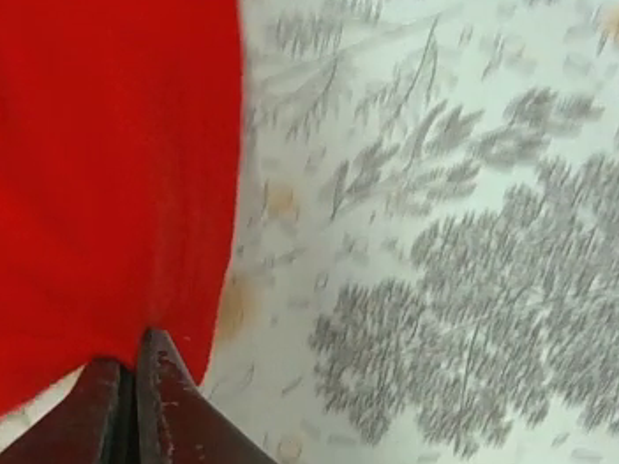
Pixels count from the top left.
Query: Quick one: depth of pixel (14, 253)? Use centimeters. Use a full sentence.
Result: Looking through the camera, pixel (14, 253) is about 25.6 centimeters away.
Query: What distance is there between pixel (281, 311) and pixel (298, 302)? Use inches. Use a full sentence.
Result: Pixel (298, 302) lies at a distance from pixel (281, 311) of about 0.3 inches.
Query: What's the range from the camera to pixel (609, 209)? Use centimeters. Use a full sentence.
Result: The z-distance from the camera to pixel (609, 209) is 30.8 centimeters.
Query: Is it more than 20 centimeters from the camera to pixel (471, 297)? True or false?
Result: True.
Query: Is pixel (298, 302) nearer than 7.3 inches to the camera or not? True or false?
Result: False.
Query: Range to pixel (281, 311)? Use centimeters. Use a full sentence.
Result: Relative to the camera, pixel (281, 311) sits at a depth of 30.0 centimeters.
